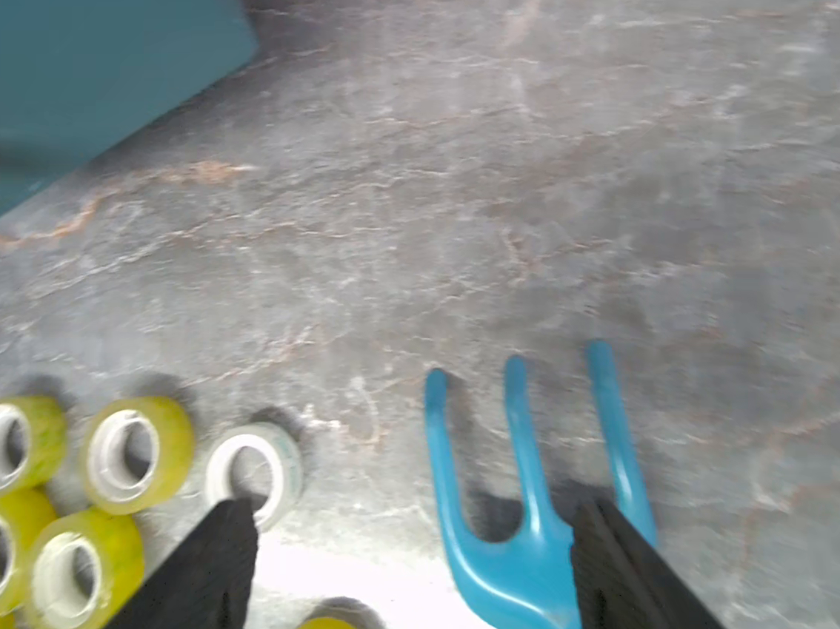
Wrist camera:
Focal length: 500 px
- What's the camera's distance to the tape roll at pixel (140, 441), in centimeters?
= 23.6
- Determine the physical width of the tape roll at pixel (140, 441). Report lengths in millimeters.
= 48
